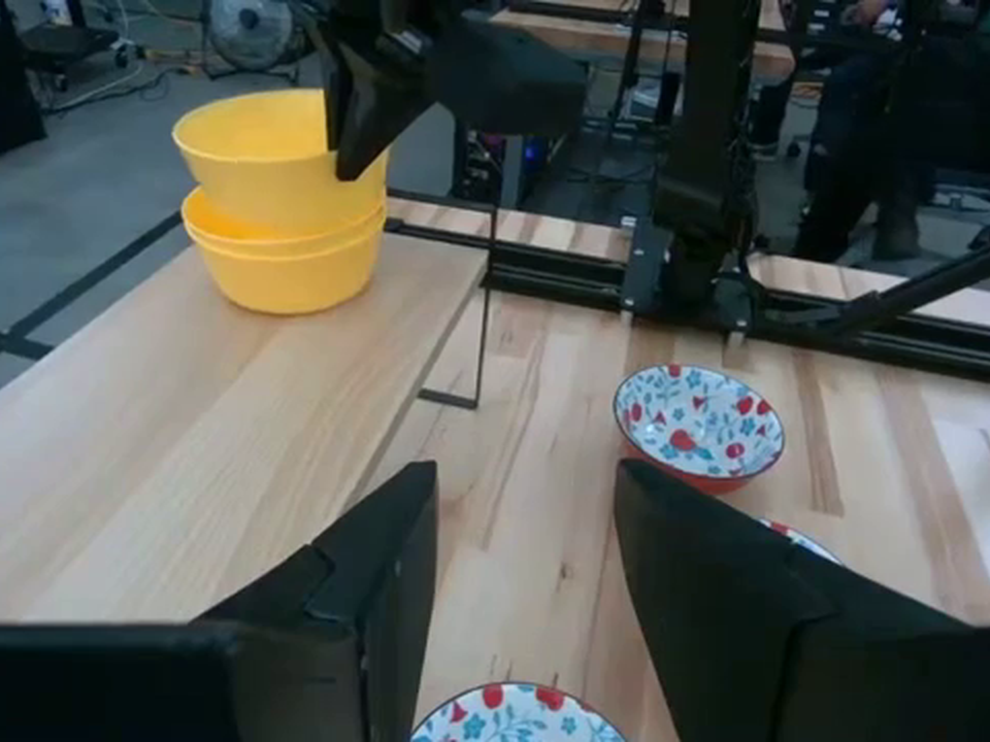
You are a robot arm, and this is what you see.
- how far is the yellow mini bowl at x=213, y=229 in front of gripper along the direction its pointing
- 275 millimetres
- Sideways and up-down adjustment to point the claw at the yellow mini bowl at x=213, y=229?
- left 154 millimetres, up 7 millimetres
